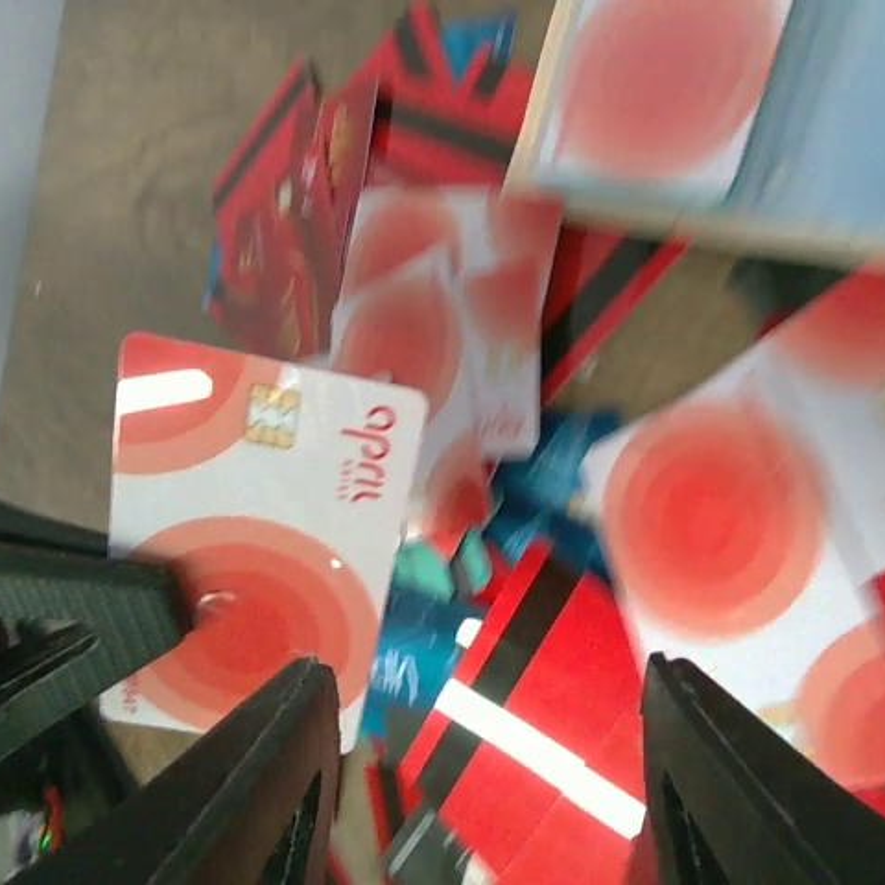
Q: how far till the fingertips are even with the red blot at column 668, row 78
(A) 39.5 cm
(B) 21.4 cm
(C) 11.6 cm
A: C
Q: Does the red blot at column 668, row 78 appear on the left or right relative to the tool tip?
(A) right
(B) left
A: A
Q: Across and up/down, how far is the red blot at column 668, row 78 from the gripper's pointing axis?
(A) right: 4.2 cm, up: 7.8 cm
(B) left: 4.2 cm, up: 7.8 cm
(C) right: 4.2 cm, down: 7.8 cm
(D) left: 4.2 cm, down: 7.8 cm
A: A
